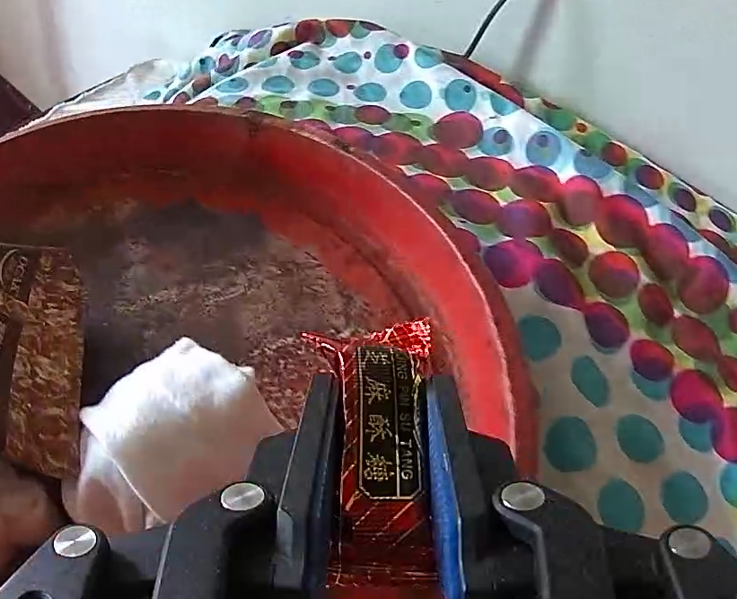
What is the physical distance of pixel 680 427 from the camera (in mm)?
221

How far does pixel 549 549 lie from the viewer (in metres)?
0.068

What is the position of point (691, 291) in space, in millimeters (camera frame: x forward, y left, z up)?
(271, -179, 1)

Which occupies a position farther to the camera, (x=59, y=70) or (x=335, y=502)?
(x=59, y=70)

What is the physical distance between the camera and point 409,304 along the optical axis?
0.252 metres

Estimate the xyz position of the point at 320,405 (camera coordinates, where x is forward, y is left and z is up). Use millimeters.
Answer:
(106, 9, -21)

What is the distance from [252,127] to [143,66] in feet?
1.688

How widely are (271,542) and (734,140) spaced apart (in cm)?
38.6

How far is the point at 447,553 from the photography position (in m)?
0.077

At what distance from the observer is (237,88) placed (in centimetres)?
36.8

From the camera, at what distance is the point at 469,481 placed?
86mm

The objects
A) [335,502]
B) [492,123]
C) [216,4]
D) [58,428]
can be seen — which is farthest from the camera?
[216,4]

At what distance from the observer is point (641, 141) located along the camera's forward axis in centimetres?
36.2

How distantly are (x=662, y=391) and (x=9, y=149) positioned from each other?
363 mm

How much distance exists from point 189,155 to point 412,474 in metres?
0.244

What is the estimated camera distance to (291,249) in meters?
0.269

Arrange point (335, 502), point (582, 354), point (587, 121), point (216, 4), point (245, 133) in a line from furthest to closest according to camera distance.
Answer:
point (216, 4), point (587, 121), point (245, 133), point (582, 354), point (335, 502)

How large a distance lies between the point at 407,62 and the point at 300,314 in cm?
23.3

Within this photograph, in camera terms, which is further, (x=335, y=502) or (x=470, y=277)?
(x=470, y=277)

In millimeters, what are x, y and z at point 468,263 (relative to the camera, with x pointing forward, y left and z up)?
(220, -40, 14)

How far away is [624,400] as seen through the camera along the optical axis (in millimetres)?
229

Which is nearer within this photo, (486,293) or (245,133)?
(486,293)

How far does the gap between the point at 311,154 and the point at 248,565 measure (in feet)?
0.751
